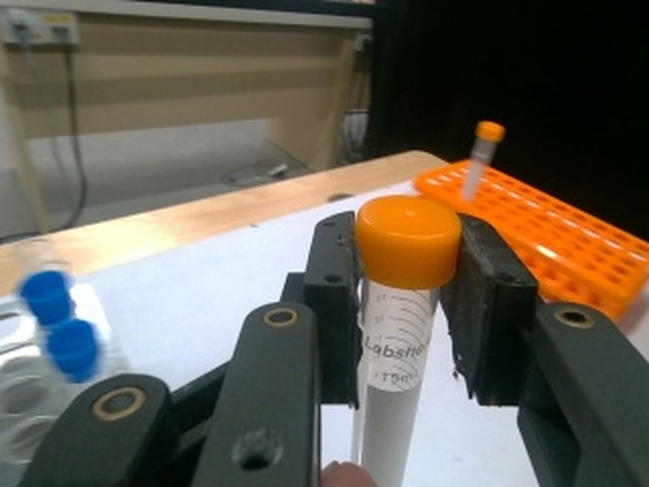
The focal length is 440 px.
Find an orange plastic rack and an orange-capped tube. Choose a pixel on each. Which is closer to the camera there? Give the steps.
Orange plastic rack: pixel (593, 264), depth ≈ 39.6 cm
Orange-capped tube: pixel (406, 226), depth ≈ 8.9 cm
Depths: 8.9 < 39.6
Closer to the camera: orange-capped tube
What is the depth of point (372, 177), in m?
0.637
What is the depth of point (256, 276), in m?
0.382
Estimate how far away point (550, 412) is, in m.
0.071
